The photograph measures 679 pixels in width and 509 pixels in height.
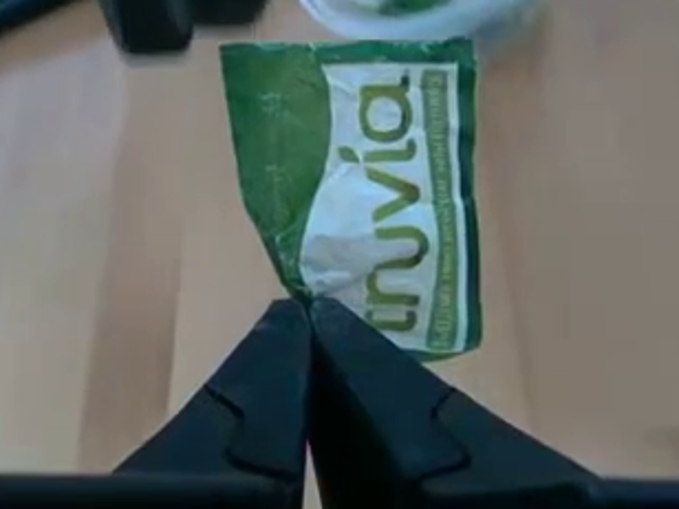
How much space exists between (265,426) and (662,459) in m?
0.19

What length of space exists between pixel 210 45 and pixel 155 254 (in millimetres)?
123

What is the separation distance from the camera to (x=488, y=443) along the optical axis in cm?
6.8

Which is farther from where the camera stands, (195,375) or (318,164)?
(195,375)

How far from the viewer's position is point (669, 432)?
0.23 metres

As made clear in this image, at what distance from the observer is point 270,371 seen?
0.08 meters

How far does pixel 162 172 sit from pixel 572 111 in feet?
0.63

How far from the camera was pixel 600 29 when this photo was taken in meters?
0.29

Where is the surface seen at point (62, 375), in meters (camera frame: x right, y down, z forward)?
(-0.132, 0.058, 0.326)

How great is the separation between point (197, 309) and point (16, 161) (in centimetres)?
18.3

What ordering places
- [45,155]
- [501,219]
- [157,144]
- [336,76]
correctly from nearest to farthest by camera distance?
[336,76]
[501,219]
[157,144]
[45,155]

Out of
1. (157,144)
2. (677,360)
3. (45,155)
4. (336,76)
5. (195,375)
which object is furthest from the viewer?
(45,155)

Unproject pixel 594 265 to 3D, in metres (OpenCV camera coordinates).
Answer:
(0.083, 0.003, 0.255)

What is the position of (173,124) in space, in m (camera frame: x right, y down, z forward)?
(-0.088, -0.068, 0.365)

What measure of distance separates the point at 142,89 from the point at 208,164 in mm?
80

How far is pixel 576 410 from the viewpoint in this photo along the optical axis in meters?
0.24

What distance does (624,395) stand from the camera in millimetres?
237

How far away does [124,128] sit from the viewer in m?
0.38

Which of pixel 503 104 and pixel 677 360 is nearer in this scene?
pixel 677 360

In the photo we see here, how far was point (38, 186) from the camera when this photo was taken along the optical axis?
0.39m

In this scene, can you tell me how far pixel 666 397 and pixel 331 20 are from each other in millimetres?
173

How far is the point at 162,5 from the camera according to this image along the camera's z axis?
12.0 cm

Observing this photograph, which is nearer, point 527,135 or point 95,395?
point 527,135
